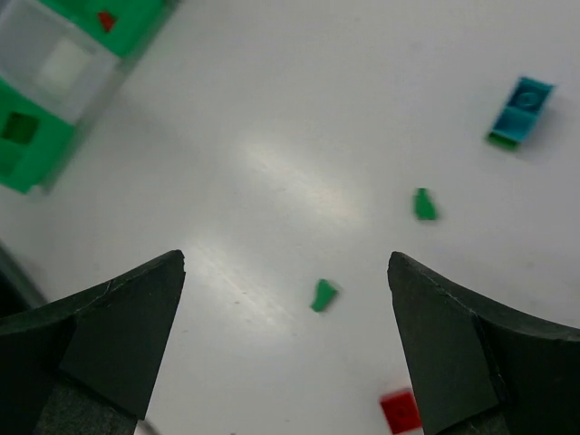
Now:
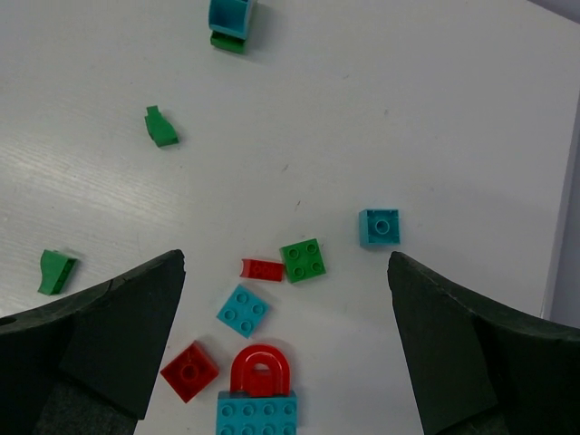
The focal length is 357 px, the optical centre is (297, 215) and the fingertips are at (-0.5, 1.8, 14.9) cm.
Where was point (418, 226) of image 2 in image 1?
out of view
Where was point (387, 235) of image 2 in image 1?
out of view
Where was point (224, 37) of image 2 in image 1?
[501, 138]
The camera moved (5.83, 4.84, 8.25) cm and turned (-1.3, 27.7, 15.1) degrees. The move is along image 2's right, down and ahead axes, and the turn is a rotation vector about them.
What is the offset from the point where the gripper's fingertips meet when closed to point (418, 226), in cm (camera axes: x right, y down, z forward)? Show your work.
In image 1: out of view, so can't triangulate
Depth by eye ~ 34.5 cm
Right of the camera = (x - centre x) * depth / focal length = (418 - 297) * 34.5 / 357 = 11.7 cm
Down from the camera = (y - centre y) * depth / focal length = (226 - 215) * 34.5 / 357 = 1.1 cm
From the fingertips = (right, down, depth) - fingertips = (11.7, 1.1, 34.5) - (-0.5, 1.8, 14.9) = (12.2, -0.7, 19.6) cm
Between the fingers? no
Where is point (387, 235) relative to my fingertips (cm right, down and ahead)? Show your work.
In image 1: out of view, so can't triangulate
Depth by eye ~ 32.0 cm
Right of the camera = (x - centre x) * depth / focal length = (387 - 297) * 32.0 / 357 = 8.1 cm
Down from the camera = (y - centre y) * depth / focal length = (235 - 215) * 32.0 / 357 = 1.8 cm
From the fingertips = (right, down, depth) - fingertips = (8.1, 1.8, 32.0) - (-0.5, 1.8, 14.9) = (8.6, 0.0, 17.1) cm
Between the fingers? no
